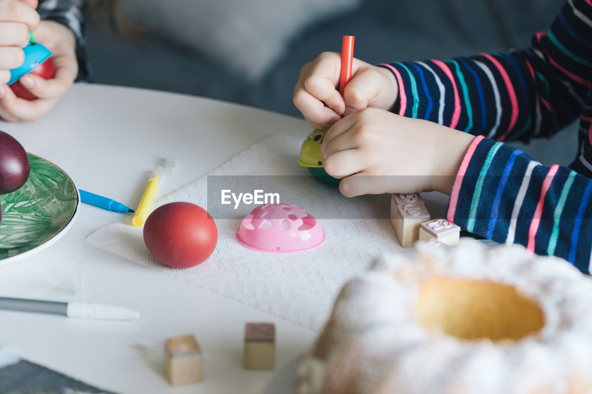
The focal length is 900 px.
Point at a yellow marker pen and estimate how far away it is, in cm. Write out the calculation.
Location: (151, 193)
Endpoints: (134, 225), (171, 156)
Size in the image = sqrt((171 - 134)^2 + (225 - 156)^2) = 78 px
Real size: about 6.4 cm
Distance from the camera = focal length * real size / size in the image = 900 * 6.4 / 78 = 73.8 cm
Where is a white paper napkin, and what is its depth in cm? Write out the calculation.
Location: (276, 271)
Endpoints: (86, 239), (441, 215)
Size in the image = sqrt((441 - 86)^2 + (239 - 215)^2) = 356 px
Real size: about 27.2 cm
Distance from the camera = focal length * real size / size in the image = 900 * 27.2 / 356 = 68.8 cm
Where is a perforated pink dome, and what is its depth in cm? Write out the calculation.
Location: (280, 229)
Endpoints: (238, 228), (323, 232)
Size in the image = sqrt((323 - 238)^2 + (232 - 228)^2) = 85 px
Real size: about 6.6 cm
Distance from the camera = focal length * real size / size in the image = 900 * 6.6 / 85 = 69.9 cm
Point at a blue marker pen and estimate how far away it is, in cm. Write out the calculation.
Location: (103, 202)
Endpoints: (80, 195), (133, 211)
Size in the image = sqrt((133 - 80)^2 + (211 - 195)^2) = 55 px
Real size: about 4.5 cm
Distance from the camera = focal length * real size / size in the image = 900 * 4.5 / 55 = 73.6 cm
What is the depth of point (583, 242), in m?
0.689
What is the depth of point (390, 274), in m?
0.531
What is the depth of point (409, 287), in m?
0.526
